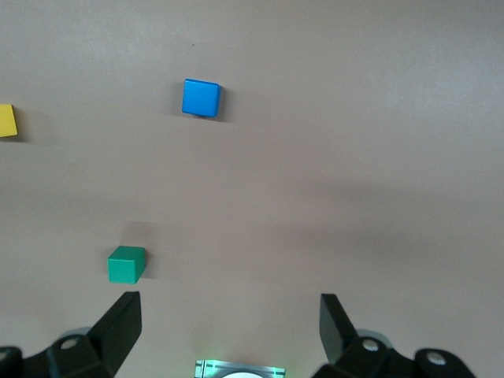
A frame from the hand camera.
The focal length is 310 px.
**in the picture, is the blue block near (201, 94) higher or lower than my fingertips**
Higher

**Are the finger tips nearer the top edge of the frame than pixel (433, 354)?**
Yes

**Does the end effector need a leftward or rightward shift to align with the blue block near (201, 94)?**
Left

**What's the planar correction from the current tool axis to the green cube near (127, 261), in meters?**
0.210m to the left / 0.109m down

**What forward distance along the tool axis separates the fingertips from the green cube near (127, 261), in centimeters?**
About 36.3cm

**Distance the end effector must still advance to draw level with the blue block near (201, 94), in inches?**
About 12.3in

